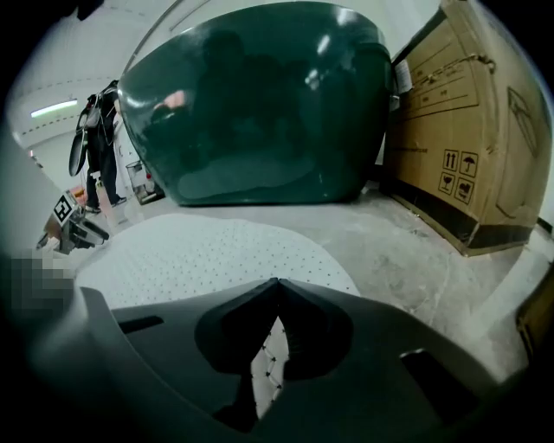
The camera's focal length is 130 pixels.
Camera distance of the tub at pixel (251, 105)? 235 millimetres
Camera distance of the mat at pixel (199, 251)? 214 millimetres
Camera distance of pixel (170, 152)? 319 millimetres
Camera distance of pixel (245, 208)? 388 millimetres
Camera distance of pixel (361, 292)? 124 millimetres
